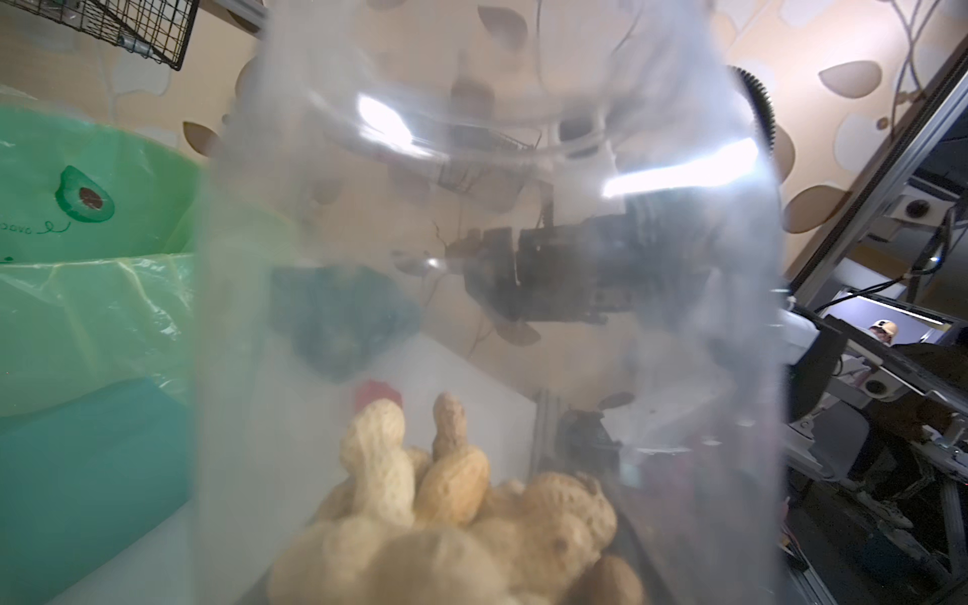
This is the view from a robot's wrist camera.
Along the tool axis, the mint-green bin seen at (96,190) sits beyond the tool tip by 9.3 in.
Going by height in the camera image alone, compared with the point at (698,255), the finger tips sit lower.
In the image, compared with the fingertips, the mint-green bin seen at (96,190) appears higher.
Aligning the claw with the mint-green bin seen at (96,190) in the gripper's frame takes 13.1 in to the left and 1.5 in up.
